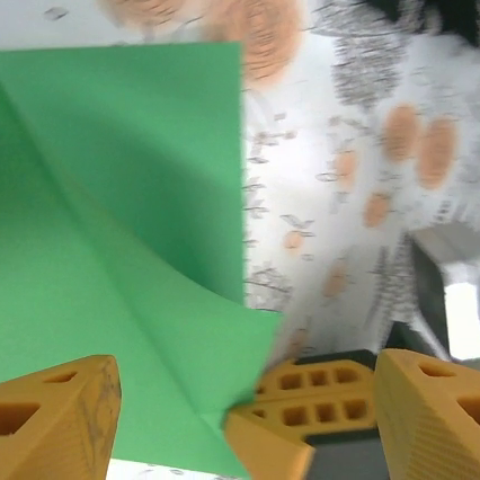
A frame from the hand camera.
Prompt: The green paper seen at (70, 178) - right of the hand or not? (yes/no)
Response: No.

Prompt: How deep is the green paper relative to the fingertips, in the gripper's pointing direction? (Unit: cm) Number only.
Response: 4.6

